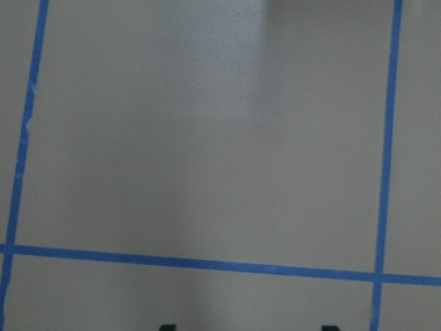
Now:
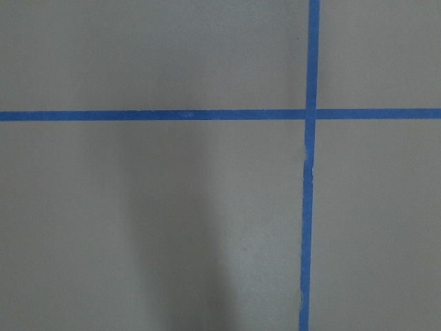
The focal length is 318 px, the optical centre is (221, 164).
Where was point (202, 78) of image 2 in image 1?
[285, 237]
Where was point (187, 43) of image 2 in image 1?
[274, 205]
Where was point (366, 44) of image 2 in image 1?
[426, 221]
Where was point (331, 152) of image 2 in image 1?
[395, 313]
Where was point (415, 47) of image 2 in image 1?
out of view
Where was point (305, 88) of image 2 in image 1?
[375, 254]
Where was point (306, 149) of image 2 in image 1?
[373, 310]
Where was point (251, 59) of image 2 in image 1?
[329, 225]
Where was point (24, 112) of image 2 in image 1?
[111, 253]
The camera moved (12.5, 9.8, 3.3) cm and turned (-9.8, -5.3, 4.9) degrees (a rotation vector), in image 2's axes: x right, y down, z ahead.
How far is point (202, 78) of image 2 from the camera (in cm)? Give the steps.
Match in image 1: (285, 237)
Lens distortion: small
Without the rotation = (285, 237) rotated by (9.8, 5.3, -4.9) degrees = (318, 176)
Shift in x = 318 − 202 = 116 px
Pixels from centre = 318 − 221 = 97 px
Depth = (focal length × move right − pixels from centre × move ahead) ÷ shift = (318 × 12.5 − 97 × 3.3) ÷ 116 = (3975 − 320.1) ÷ 116 = 3654.9 ÷ 116 = 31.5 cm
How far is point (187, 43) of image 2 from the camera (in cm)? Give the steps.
Match in image 1: (274, 205)
Lens distortion: small
Without the rotation = (274, 205) rotated by (9.8, 5.3, -4.9) degrees = (305, 145)
Shift in x = 305 − 187 = 118 px
Pixels from centre = 305 − 221 = 84 px
Depth = (focal length × move right − pixels from centre × move ahead) ÷ shift = (318 × 12.5 − 84 × 3.3) ÷ 118 = (3975 − 277.2) ÷ 118 = 3697.8 ÷ 118 = 31.3 cm
